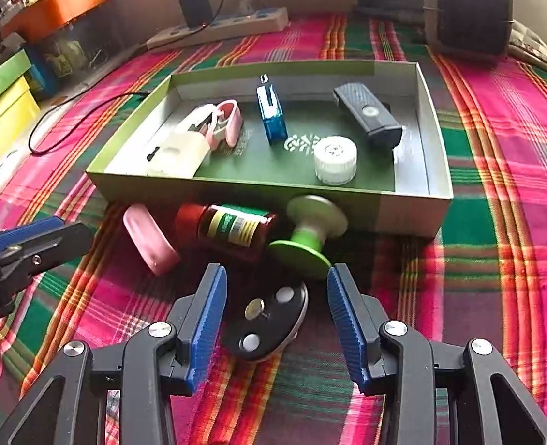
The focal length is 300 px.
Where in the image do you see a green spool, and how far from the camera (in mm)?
[310, 236], 142 mm

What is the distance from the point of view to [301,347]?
133mm

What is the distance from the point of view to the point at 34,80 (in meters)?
0.427

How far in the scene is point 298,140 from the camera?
217 mm

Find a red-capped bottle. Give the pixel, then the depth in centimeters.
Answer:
[228,228], 14.3 centimeters

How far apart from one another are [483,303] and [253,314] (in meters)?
0.118

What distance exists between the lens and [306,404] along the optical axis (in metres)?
0.116

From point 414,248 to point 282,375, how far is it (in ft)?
0.313

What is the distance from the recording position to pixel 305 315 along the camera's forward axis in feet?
0.468

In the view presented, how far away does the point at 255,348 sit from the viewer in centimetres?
11.8

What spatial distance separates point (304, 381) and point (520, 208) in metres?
0.171

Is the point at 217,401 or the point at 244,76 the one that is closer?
the point at 217,401

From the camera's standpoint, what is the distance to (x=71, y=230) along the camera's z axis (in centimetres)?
13.1

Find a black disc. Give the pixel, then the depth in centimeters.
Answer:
(267, 323), 12.1 centimeters

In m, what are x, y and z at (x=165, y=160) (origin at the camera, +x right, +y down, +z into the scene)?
(-0.076, -0.042, 0.196)

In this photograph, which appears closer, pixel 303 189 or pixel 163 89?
pixel 303 189

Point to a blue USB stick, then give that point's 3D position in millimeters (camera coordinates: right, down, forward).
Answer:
(272, 112), at (-1, -80, 206)

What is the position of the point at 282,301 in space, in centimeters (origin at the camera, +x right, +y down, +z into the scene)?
(0.4, 3.5, 12.7)

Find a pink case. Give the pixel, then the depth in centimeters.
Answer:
[151,240], 15.9 centimeters

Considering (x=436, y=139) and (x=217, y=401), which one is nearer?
(x=217, y=401)

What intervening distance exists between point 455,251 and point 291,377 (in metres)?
0.109

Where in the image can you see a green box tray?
(276, 198)

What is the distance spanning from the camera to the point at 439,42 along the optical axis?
0.880 ft
